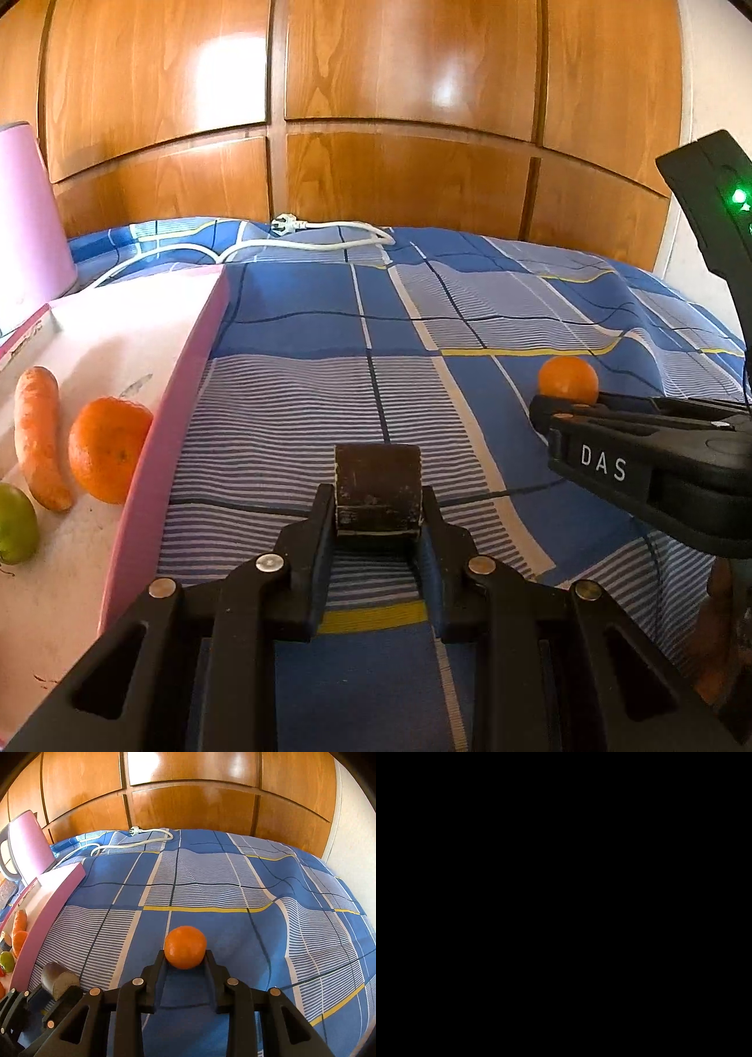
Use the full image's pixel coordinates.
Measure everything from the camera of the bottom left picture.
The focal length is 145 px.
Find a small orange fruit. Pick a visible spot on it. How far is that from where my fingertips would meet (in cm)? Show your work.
Where the fingertips would meet: pixel (186, 955), depth: about 12.9 cm
Small orange fruit: pixel (185, 947), depth: about 10.1 cm
Forward = object depth - fingertip depth = 10.1 - 12.9 = -2.8 cm
Right of the fingertips: about -0.1 cm
Down from the fingertips: about -1.4 cm
Distance = sqrt(forward^2 + right^2 + down^2) = sqrt((-2.8)^2 + (-0.1)^2 + (-1.4)^2) = 3.1 cm
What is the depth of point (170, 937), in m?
0.109
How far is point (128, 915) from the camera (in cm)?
16.0
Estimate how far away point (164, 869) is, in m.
0.224
